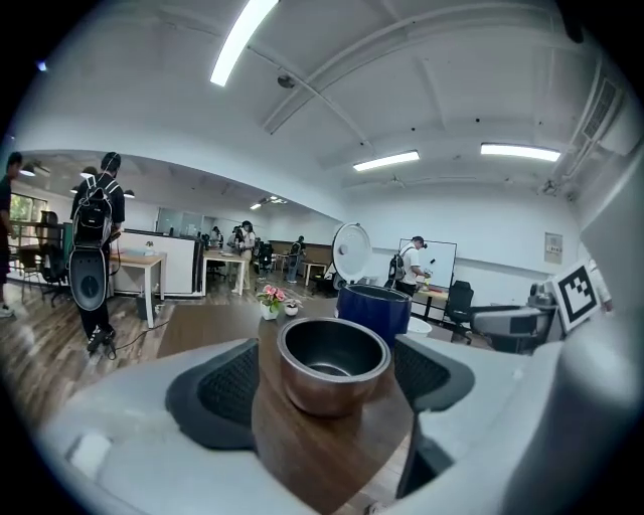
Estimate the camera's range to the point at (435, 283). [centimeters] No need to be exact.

262 centimeters.

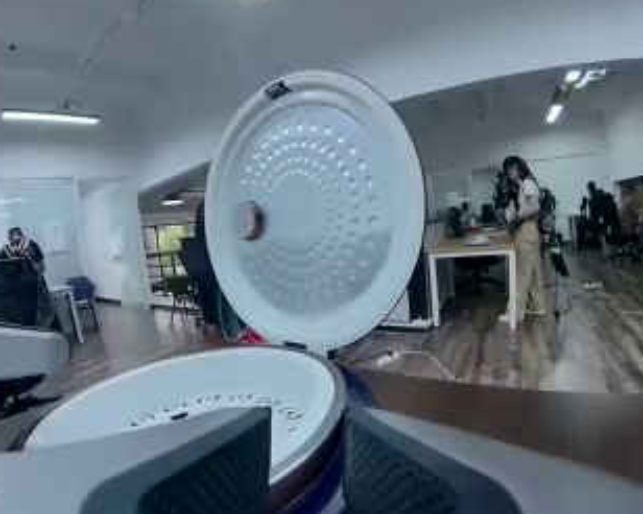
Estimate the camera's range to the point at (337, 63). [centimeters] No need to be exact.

322 centimeters.

